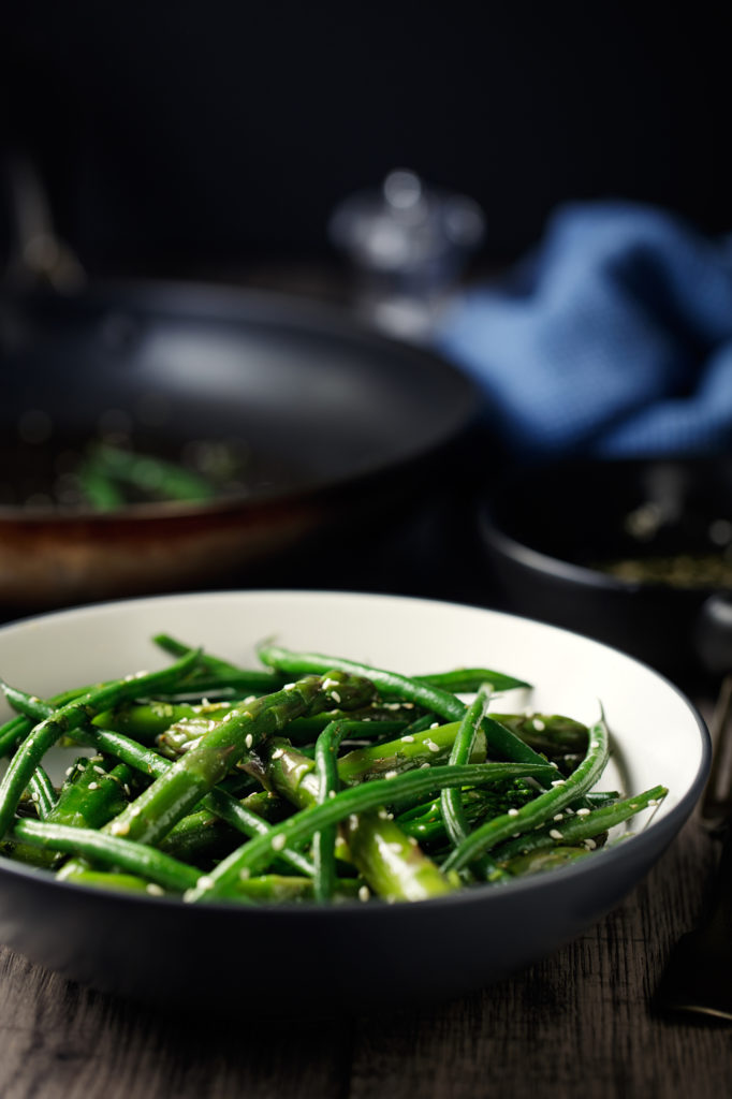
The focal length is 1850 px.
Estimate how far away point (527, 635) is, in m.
0.623
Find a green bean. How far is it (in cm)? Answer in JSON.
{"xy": [345, 809], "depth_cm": 49.3}
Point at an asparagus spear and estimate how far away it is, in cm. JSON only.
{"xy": [231, 750], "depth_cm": 52.4}
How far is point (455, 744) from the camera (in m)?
0.538
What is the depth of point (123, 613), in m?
0.635
